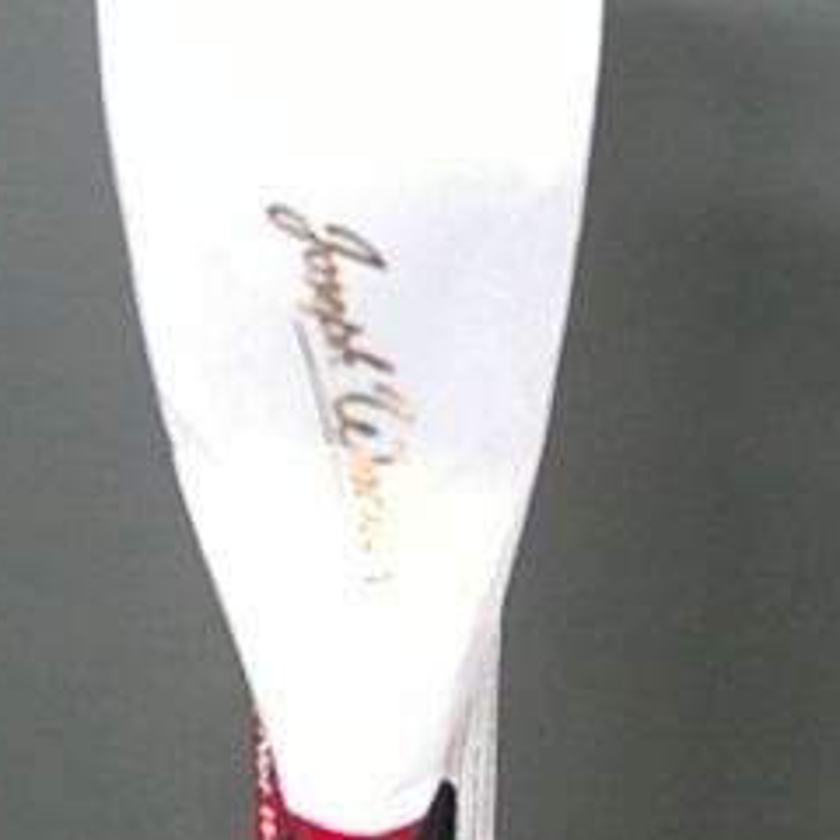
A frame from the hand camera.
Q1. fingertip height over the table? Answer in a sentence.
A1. The tips are 19.6 centimetres up.

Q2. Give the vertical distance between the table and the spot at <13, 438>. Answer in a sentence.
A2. It's 0.0 centimetres up.

